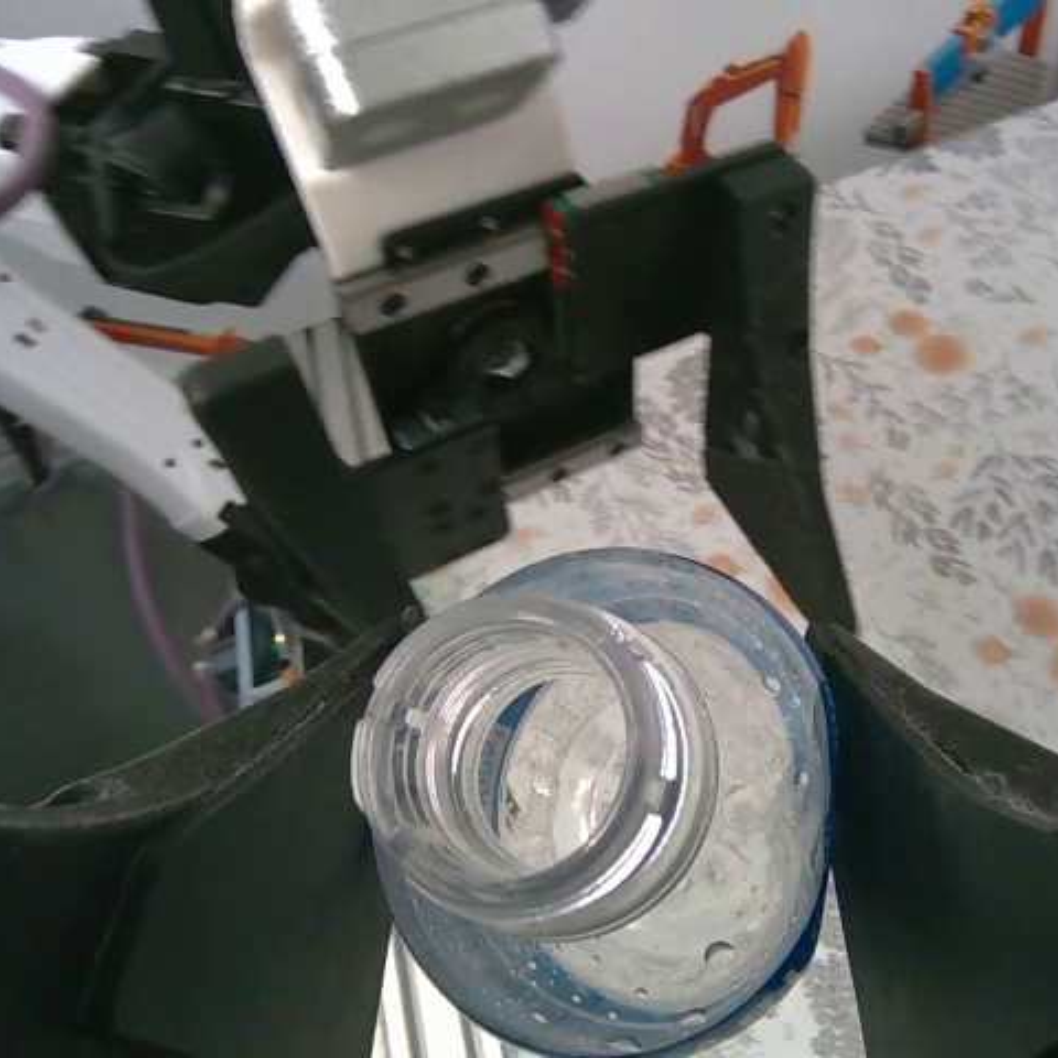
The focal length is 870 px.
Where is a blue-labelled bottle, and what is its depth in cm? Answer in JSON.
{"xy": [591, 750], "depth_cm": 10.2}
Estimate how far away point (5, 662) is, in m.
0.648
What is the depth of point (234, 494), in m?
0.477
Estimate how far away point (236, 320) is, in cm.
78.3
